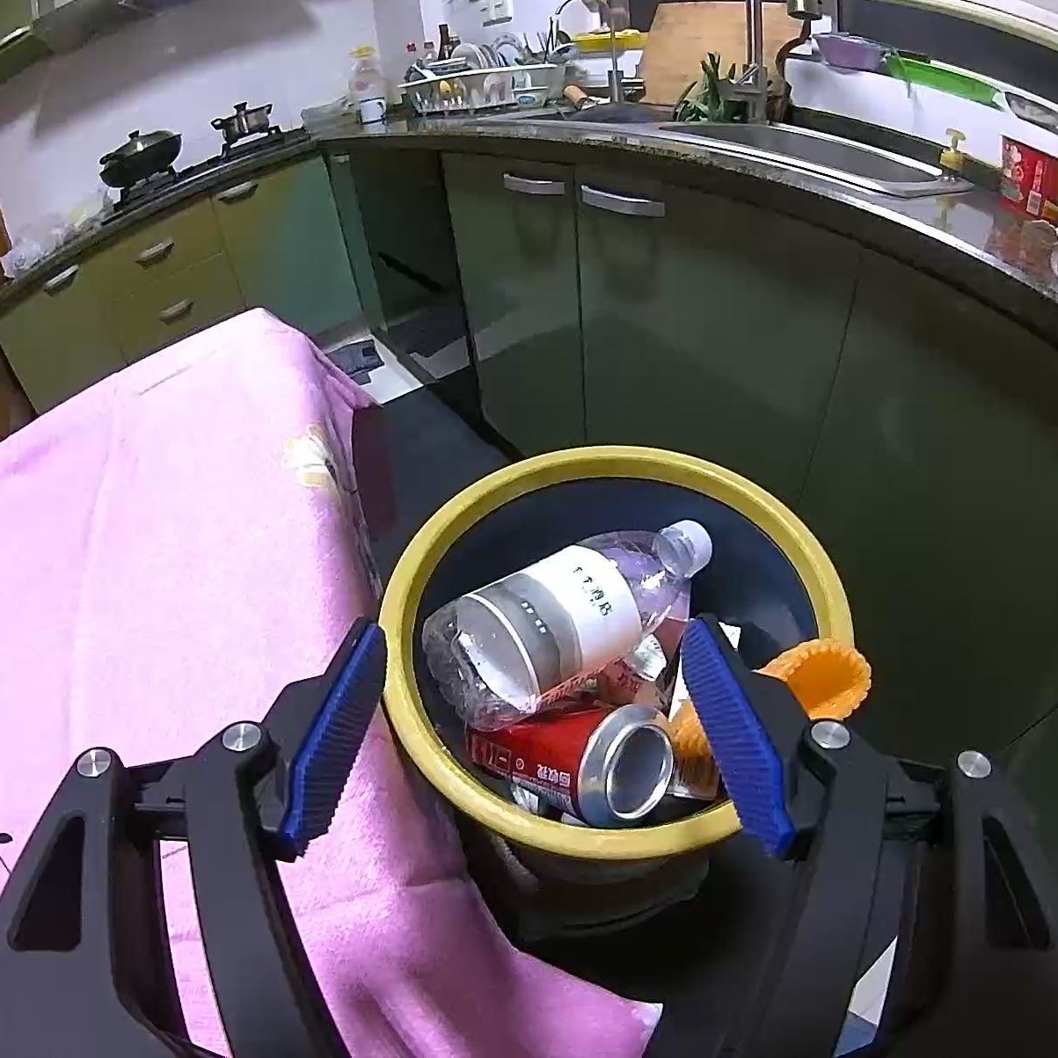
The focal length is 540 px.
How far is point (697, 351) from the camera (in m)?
0.602
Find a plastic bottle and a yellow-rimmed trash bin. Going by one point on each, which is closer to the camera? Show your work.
Plastic bottle: at (499, 651), depth: about 22.6 cm
Yellow-rimmed trash bin: at (769, 580), depth: about 28.6 cm
Compare the depths: 22.6 < 28.6
Closer to the camera: plastic bottle
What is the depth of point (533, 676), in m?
0.222
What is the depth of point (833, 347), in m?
0.437
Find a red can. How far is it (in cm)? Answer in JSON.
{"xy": [602, 762], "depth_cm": 20.7}
